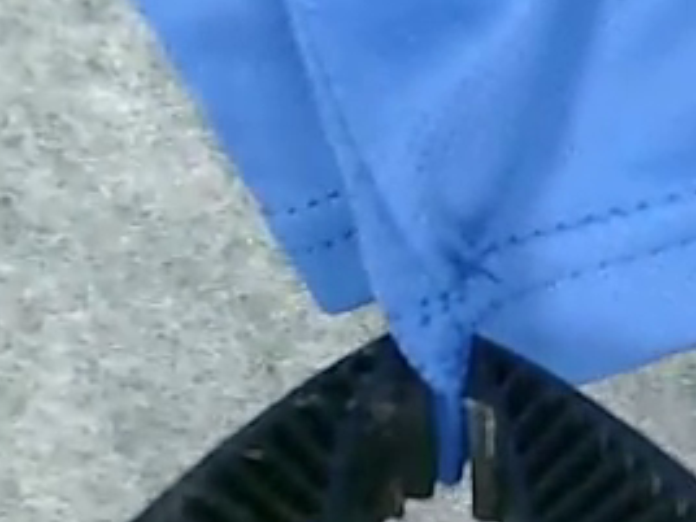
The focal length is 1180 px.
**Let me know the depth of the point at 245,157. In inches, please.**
5.9 inches

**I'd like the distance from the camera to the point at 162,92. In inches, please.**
6.1 inches

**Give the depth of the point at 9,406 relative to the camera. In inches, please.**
7.3 inches

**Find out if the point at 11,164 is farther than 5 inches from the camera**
yes

